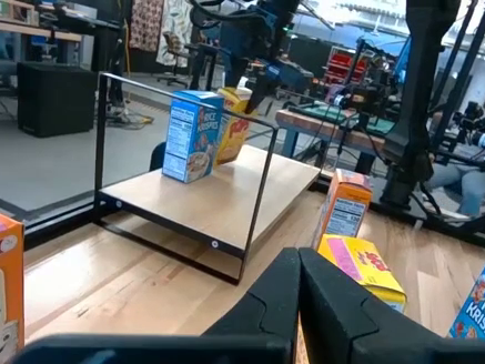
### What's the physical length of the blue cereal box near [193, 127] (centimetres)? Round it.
My estimate is 13 centimetres.

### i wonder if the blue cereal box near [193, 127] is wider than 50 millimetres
yes

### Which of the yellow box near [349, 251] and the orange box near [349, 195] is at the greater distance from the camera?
The orange box is the more distant one.

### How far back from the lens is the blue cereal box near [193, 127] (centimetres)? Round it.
The camera is 48 centimetres from the blue cereal box near [193, 127].

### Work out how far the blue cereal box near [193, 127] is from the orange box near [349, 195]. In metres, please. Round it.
About 0.22 metres apart.

